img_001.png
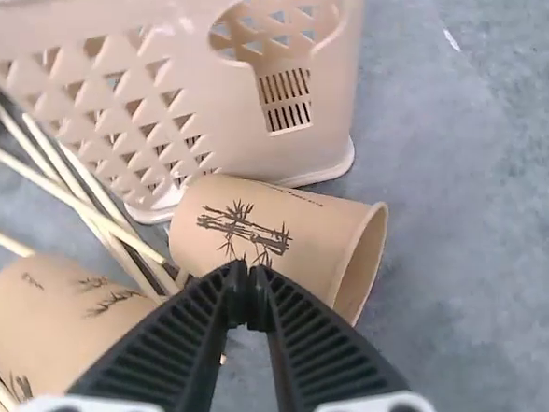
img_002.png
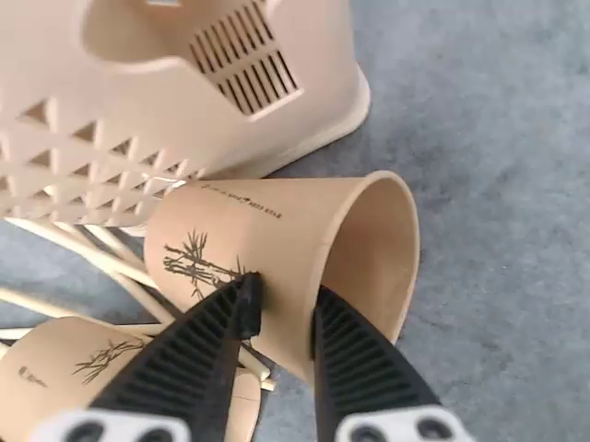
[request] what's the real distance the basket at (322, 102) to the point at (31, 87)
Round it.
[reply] 0.10 m.
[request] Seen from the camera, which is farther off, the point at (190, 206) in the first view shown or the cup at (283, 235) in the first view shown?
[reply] The point at (190, 206) in the first view shown.
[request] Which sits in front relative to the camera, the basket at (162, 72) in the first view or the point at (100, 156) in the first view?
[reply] The basket at (162, 72) in the first view.
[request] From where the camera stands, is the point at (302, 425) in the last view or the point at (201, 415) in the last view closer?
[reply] The point at (201, 415) in the last view.
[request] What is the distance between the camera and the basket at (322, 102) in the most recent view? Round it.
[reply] 0.16 m.
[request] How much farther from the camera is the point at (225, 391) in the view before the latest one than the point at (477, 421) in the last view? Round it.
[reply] 0.04 m.
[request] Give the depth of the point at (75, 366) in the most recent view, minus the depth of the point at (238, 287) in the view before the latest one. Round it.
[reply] 0.03 m.
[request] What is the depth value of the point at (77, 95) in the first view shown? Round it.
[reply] 0.16 m.
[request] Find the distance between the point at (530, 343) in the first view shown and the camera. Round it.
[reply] 0.19 m.
